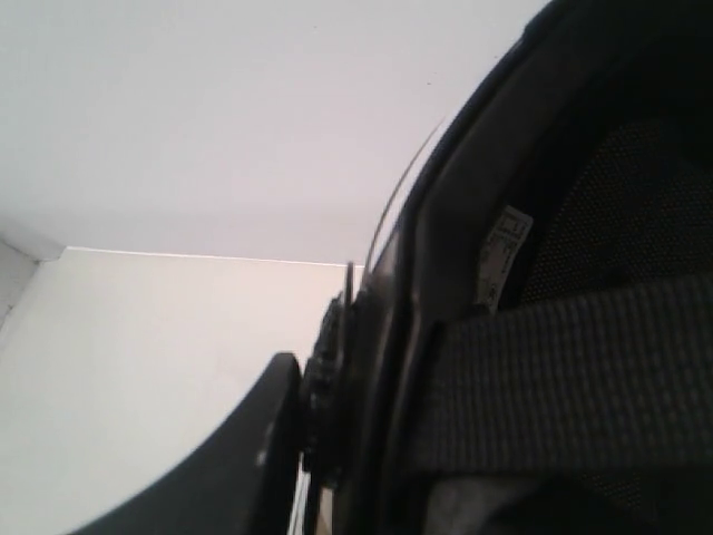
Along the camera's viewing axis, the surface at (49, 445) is 119.5 cm out.
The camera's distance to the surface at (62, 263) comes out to 153.2 cm.
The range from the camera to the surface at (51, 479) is 113.5 cm.
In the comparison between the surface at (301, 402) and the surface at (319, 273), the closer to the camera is the surface at (301, 402).
